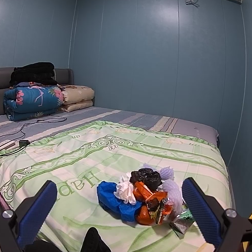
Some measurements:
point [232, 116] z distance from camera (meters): 1.535
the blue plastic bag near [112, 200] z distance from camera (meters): 0.348
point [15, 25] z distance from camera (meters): 1.435
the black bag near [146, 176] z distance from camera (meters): 0.404
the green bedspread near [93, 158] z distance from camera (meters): 0.679
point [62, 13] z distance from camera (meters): 2.066
